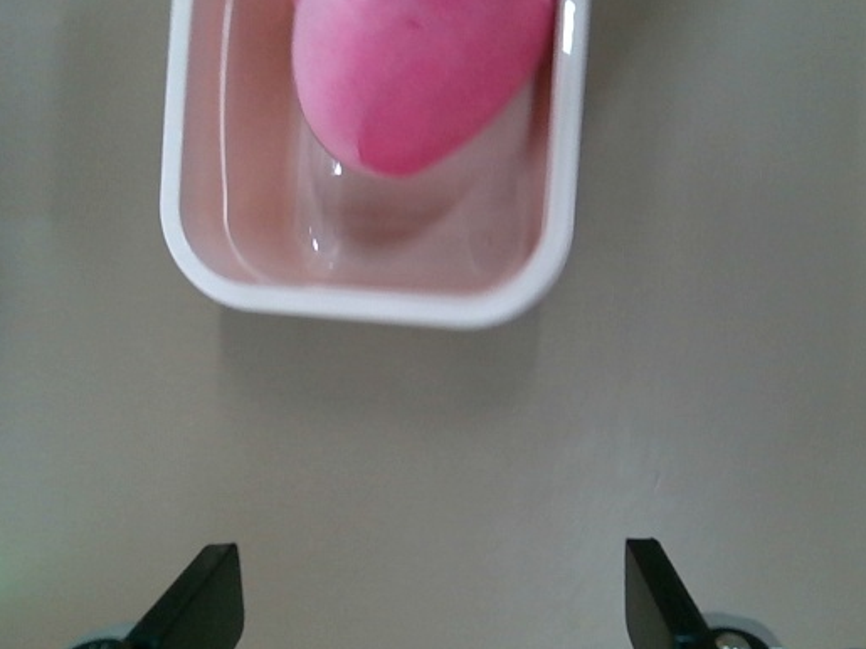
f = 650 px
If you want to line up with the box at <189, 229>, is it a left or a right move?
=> Left.
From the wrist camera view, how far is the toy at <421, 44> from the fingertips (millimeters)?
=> 295mm.
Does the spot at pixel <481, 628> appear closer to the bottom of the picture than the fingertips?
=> Yes.
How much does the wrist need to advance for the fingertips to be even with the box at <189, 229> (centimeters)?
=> 22.5cm.
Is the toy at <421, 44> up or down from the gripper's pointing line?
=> Up.
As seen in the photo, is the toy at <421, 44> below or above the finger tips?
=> Above.
